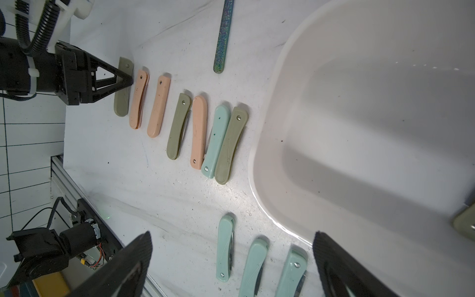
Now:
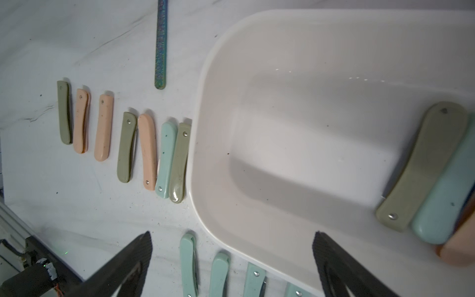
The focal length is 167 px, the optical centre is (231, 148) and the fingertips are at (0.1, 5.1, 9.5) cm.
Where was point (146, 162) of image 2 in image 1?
[195, 142]
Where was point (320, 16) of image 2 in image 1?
out of view
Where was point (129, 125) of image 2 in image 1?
[183, 106]
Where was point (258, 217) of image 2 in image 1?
[308, 208]
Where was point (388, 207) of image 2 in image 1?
[471, 217]
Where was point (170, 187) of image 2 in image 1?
[217, 168]
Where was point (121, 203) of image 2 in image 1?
[165, 178]
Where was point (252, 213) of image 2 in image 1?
[301, 203]
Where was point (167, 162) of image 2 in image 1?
[217, 143]
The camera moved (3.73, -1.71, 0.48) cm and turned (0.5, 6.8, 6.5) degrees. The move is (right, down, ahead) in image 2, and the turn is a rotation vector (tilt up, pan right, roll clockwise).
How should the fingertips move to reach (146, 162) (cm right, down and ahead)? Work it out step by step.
In image 1: (195, 142)
Lens distortion: small
Corrected for the turn = (195, 142) rotated by (-0.5, -6.8, -6.5) degrees = (173, 149)
Parallax in x = 173 - 146 = 27 px
Pixels from centre = 173 - 231 = -58 px
Depth = (focal length * move right - pixels from centre * move ahead) / parallax = (167 * 3.73 - (-58) * 0.48) / 27 = (622.91 - (-27.84)) / 27 = 650.75 / 27 = 24.1 cm
Right of the camera ~ -12.4 cm
Down from the camera ~ 1.9 cm
From the fingertips = (right, down, depth) - fingertips = (-12.4, 1.9, 24.1) - (0.1, 5.1, 9.5) = (-12.5, -3.2, 14.6) cm
Between the fingers? no
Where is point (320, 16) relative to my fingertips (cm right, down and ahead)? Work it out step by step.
In image 1: out of view, so can't triangulate
Estimated depth ~ 9.8 cm
Right of the camera ~ 5.3 cm
Down from the camera ~ -7.3 cm
From the fingertips = (right, down, depth) - fingertips = (5.3, -7.3, 9.8) - (0.1, 5.1, 9.5) = (5.2, -12.4, 0.3) cm
Between the fingers? no
